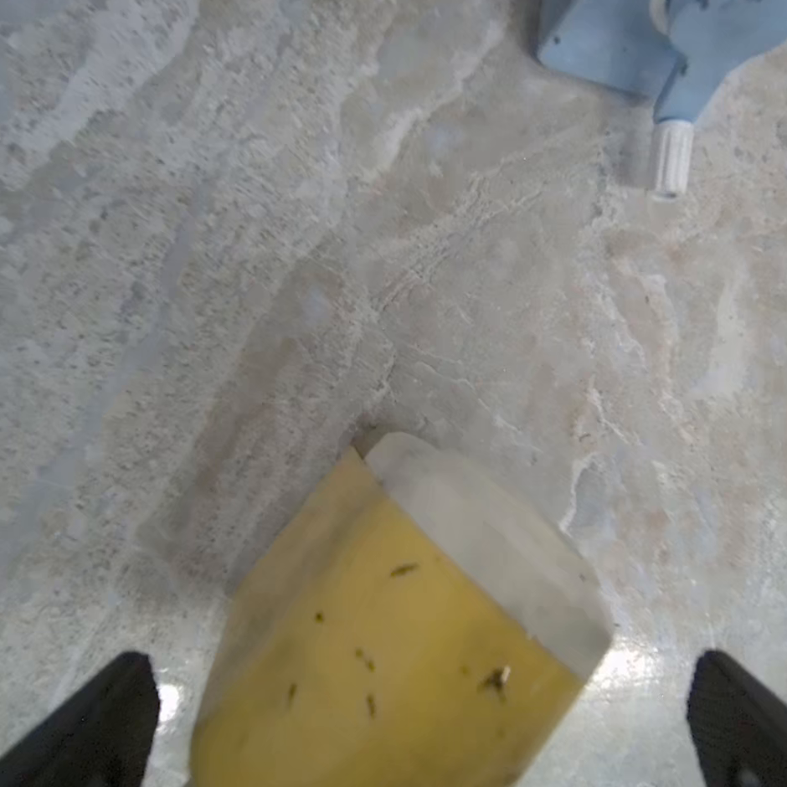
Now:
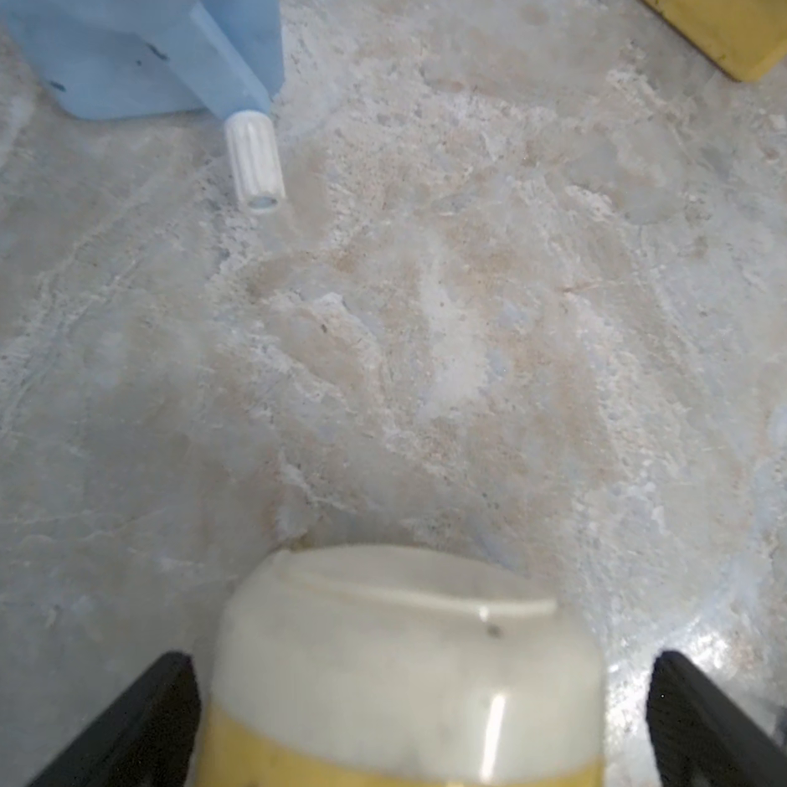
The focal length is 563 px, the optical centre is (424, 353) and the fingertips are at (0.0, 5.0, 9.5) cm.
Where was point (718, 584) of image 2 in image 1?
out of view
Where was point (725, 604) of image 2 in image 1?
out of view
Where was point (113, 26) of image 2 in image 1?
[684, 49]
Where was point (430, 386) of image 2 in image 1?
[703, 375]
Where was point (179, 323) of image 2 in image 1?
[554, 252]
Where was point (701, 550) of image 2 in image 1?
out of view
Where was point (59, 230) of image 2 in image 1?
[495, 144]
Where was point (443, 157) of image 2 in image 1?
[769, 202]
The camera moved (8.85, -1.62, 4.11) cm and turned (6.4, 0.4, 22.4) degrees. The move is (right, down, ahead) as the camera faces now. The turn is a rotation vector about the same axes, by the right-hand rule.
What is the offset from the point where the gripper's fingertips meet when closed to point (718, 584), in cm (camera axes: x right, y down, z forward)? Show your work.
Match in image 1: out of view, so can't triangulate
Depth ≈ 14.7 cm
Right of the camera ≈ 7.7 cm
Down from the camera ≈ 5.7 cm
Offset = (right, down, depth) - fingertips = (7.7, 5.7, 14.7) - (0.0, 5.0, 9.5) = (7.7, 0.7, 5.2) cm
Between the fingers? no
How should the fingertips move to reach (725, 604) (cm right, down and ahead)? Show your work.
Match in image 1: out of view, so can't triangulate
Depth ≈ 14.7 cm
Right of the camera ≈ 7.9 cm
Down from the camera ≈ 6.1 cm
Offset = (right, down, depth) - fingertips = (7.9, 6.1, 14.7) - (0.0, 5.0, 9.5) = (7.9, 1.1, 5.2) cm
Between the fingers? no
